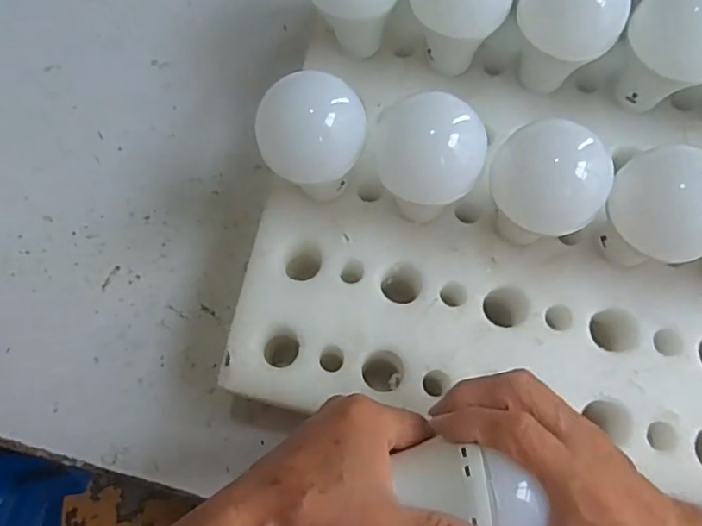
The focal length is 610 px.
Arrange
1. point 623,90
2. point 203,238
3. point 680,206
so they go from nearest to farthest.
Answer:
point 680,206 < point 623,90 < point 203,238

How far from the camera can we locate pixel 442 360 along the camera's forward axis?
393 mm

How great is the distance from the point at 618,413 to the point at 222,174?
0.349m

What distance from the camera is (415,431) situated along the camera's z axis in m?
0.322

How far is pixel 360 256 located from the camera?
0.413 m

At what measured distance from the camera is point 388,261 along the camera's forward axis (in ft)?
1.360

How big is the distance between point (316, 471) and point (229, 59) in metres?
0.404

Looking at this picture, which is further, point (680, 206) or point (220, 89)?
point (220, 89)

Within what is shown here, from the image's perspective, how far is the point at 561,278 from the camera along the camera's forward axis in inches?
16.34

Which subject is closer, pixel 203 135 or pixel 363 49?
pixel 363 49

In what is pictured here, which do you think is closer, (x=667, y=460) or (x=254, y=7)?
(x=667, y=460)

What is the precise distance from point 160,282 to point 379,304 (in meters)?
0.189

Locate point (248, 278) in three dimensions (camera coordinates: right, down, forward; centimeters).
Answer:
(-7.0, 1.1, 40.3)

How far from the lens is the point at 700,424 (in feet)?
1.273

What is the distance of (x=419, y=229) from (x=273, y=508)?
218mm

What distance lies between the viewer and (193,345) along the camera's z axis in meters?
0.466

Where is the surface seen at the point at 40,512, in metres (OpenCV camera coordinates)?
(-0.495, 0.397, 0.933)

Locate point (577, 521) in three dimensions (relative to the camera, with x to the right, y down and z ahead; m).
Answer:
(0.102, 0.118, 0.280)

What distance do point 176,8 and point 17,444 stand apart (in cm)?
40.9

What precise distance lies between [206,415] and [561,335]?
25.9cm

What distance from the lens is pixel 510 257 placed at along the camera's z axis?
0.416 m

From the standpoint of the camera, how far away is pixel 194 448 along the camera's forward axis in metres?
0.441

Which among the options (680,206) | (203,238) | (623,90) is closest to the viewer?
(680,206)
